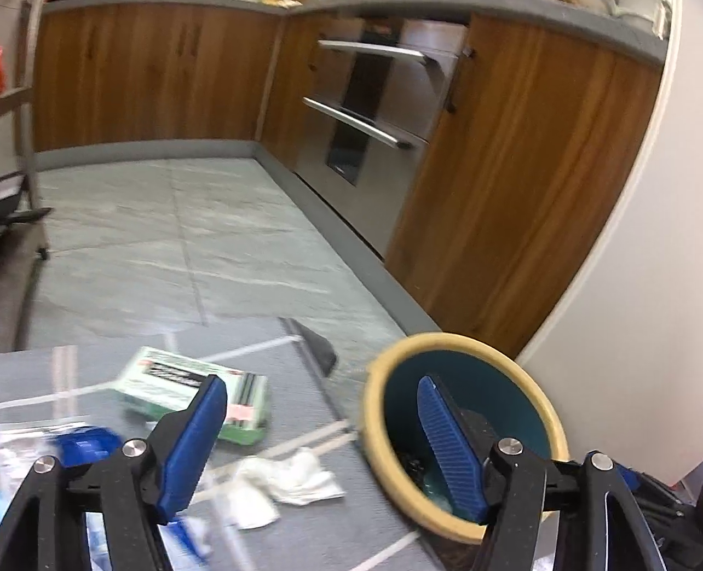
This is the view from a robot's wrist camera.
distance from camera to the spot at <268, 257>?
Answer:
~35.8 in.
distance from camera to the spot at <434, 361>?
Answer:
~16.0 in.
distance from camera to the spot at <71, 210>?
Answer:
~32.0 in.
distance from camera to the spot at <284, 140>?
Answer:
~48.9 in.
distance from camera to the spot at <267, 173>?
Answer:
~56.4 in.
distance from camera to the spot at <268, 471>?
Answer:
~9.2 in.
